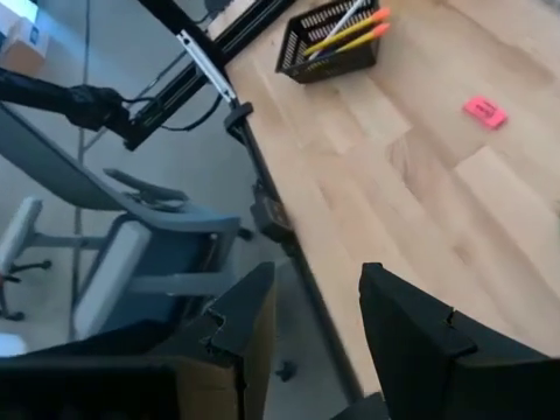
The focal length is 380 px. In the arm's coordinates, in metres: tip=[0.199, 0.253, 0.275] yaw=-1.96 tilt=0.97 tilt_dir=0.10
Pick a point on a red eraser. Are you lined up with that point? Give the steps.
Red eraser: at (492, 117)
Spot straight below the gripper: (490, 356)
Offset right in the image ≈ 0.054 m
Offset up in the image ≈ 0.240 m
Image right, in the arm's axes = (cos(yaw), sin(yaw)) = (cos(-1.96), sin(-1.96)) = (-0.379, -0.925)
Image up, in the arm's axes = (-sin(yaw), cos(yaw)) = (0.925, -0.379)
Move = offset right × image right + offset up × image up = 0.054 × (-0.379, -0.925) + 0.240 × (0.925, -0.379) = (0.202, -0.141) m
Target = tip + move = (0.199, 0.253) + (0.202, -0.141) = (0.401, 0.112) m
Length of the move = √(0.202² + (-0.141)²) = 0.246 m
Lined up (within 0.02 m)? 0.246 ≥ 0.02, so no
